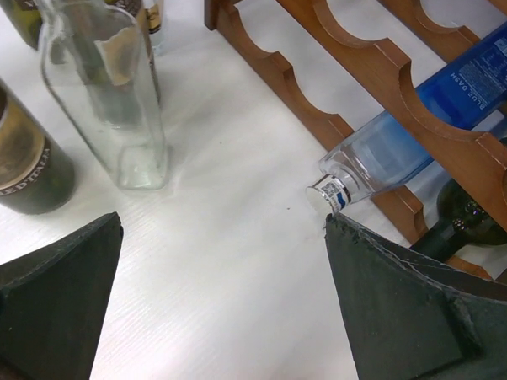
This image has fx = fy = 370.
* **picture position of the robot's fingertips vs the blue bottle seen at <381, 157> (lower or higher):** lower
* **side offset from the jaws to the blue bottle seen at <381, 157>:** right: 12.9cm
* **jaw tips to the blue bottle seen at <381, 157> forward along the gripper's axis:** 12.2cm
